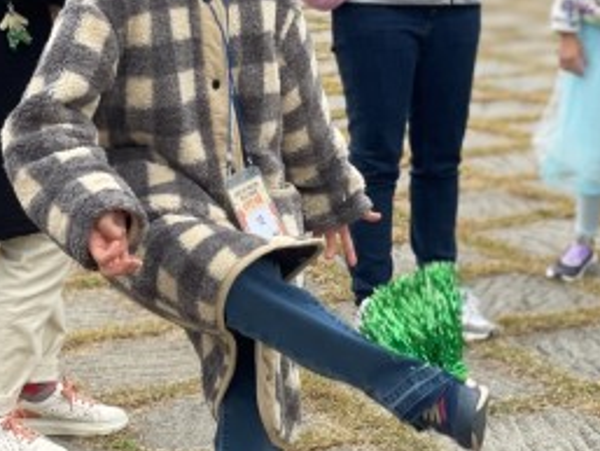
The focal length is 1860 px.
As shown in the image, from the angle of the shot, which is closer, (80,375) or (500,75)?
(80,375)

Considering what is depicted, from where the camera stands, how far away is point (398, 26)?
14.7ft

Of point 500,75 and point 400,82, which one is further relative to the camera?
point 500,75

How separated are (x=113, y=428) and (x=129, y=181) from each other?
4.78ft

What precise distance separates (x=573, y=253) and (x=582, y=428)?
1329mm

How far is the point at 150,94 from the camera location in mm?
2792

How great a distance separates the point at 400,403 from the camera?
8.40 feet

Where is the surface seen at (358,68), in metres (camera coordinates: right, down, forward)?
(0.14, -0.38, 4.53)

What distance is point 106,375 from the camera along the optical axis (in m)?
4.57

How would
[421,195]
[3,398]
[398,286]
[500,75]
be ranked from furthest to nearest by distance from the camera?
[500,75] > [421,195] > [3,398] > [398,286]

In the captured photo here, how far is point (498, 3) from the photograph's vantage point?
11.2m

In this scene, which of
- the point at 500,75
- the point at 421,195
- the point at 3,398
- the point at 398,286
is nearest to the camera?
the point at 398,286

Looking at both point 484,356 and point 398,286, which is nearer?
point 398,286

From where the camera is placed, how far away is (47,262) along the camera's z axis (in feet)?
13.0

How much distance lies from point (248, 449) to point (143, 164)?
463mm

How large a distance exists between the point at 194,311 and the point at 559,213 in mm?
3551

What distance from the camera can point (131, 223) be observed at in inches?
104

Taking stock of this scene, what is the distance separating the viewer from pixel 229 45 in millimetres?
2872

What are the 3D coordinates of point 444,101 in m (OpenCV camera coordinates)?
(0.36, -0.31, 4.63)

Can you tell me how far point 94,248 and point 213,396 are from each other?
1.29 feet

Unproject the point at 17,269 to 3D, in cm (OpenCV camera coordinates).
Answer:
(-60, 9, 395)

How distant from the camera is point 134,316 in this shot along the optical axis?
506 cm

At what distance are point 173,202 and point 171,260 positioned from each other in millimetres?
117
